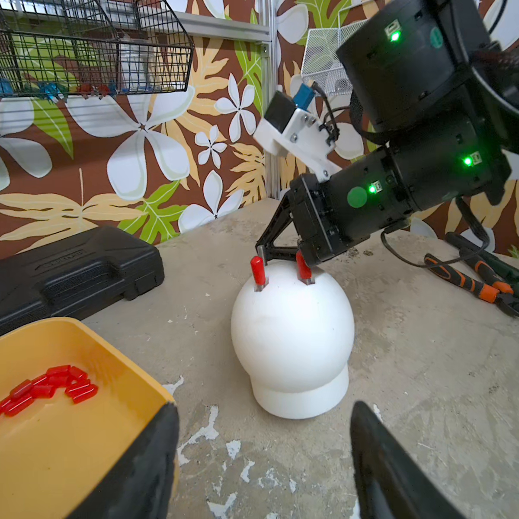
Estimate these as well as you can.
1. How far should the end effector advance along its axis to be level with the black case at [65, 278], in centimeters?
29.0 centimeters
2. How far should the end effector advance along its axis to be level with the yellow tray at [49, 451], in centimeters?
9.7 centimeters
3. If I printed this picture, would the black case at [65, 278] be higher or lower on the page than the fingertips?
higher
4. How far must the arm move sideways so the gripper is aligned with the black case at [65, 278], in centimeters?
28.3 centimeters left
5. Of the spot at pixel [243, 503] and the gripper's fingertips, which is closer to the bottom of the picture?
the spot at pixel [243, 503]
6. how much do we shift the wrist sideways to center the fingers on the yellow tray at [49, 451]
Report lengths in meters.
0.197 meters left
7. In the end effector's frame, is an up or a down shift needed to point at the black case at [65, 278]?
down
